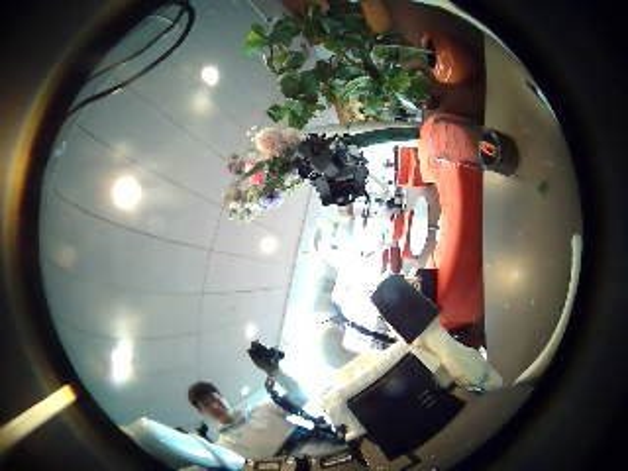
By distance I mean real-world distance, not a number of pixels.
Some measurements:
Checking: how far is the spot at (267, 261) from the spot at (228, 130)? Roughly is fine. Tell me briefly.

Somewhere around 216cm.

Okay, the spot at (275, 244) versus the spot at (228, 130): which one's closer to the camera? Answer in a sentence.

I'd say the spot at (228, 130).

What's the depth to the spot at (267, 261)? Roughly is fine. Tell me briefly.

Approximately 260cm.

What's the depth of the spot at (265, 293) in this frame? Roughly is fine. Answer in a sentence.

The camera is 258cm from the spot at (265, 293).

